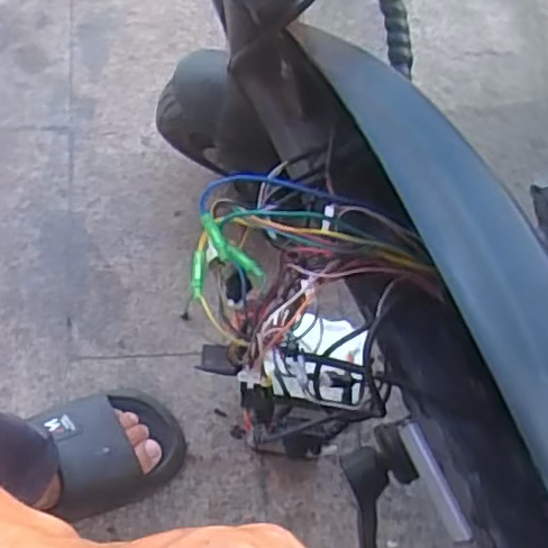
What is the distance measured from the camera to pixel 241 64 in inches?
19.93

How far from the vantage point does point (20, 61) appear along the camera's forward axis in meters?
0.93

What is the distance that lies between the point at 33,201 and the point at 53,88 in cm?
15.6

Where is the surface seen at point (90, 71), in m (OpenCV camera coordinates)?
(-0.228, -0.250, 0.925)

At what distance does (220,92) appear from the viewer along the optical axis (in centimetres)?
64.5

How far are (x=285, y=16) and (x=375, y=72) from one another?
0.213 feet

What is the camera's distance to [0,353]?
30.96 inches

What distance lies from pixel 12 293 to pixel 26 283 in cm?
1.8

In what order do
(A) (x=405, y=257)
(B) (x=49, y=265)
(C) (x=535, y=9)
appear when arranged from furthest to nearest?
(C) (x=535, y=9), (B) (x=49, y=265), (A) (x=405, y=257)

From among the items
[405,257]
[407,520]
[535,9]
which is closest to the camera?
[405,257]

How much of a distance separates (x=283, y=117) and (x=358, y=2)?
55.8 centimetres

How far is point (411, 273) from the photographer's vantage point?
1.413 feet

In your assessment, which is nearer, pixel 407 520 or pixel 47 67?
pixel 407 520

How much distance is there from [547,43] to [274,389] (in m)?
0.67

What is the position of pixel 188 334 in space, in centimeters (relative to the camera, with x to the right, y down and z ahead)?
(-9.3, 6.5, 80.2)

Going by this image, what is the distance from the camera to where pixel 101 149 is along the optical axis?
2.916 ft

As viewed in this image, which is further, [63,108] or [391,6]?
[63,108]

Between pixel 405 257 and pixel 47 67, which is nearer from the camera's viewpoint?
pixel 405 257

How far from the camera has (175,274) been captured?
0.84 meters

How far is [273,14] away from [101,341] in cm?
47.4

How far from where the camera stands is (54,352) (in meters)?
0.78

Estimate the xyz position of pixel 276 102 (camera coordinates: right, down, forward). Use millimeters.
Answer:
(1, -116, 520)

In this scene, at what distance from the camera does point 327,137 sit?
48.5 cm
